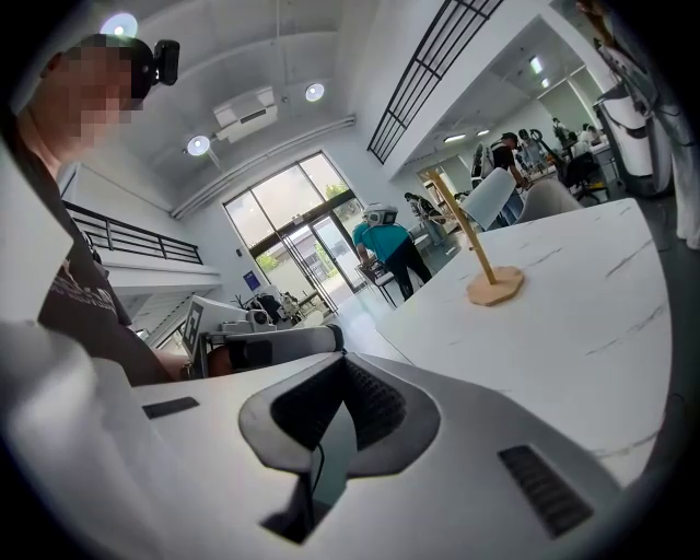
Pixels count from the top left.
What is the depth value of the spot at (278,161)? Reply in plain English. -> Measured from the camera, the spot at (278,161) is 3929mm away.
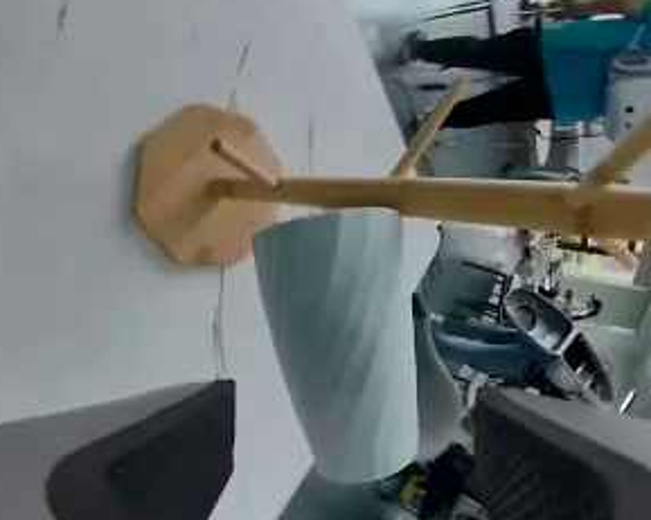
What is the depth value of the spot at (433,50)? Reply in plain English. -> Measured from the camera, the spot at (433,50) is 1526mm away.
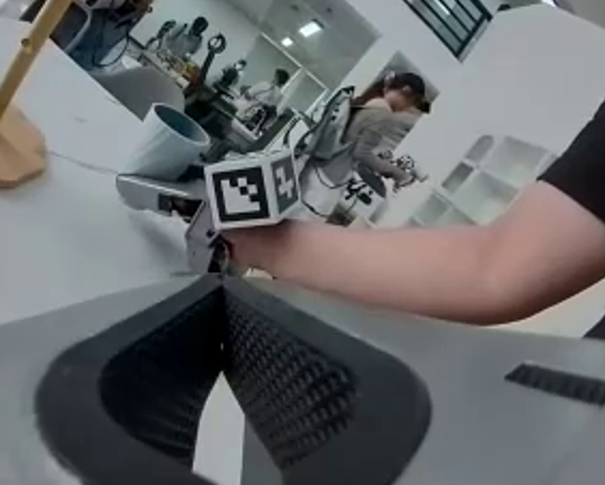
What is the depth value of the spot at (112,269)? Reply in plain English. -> Measured from the camera, the spot at (112,269) is 311mm away.
